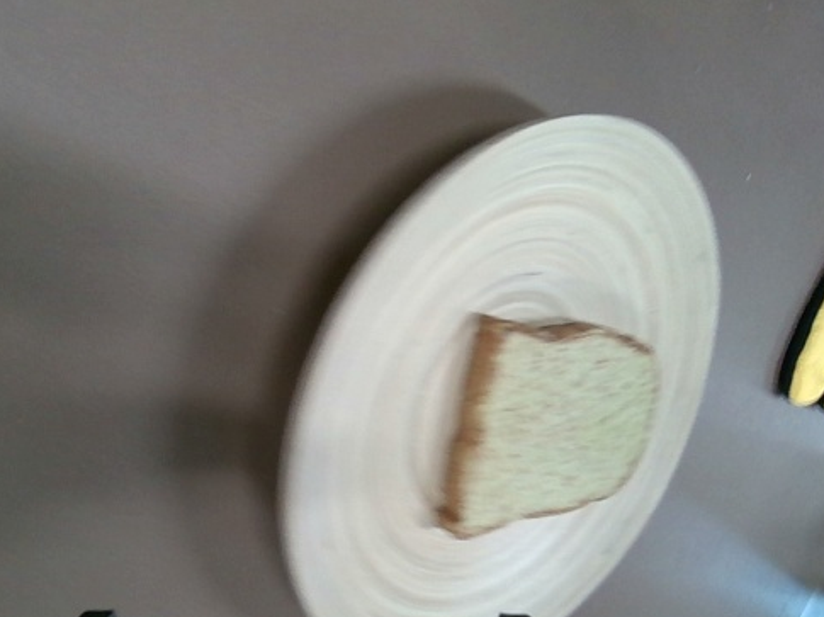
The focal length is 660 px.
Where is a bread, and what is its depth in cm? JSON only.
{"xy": [559, 396], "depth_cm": 35.8}
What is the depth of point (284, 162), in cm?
25.4
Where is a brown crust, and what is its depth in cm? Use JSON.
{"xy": [491, 330], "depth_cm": 32.3}
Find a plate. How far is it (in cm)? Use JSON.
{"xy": [575, 218], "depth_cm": 32.8}
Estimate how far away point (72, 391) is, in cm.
23.5
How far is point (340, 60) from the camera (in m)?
0.252
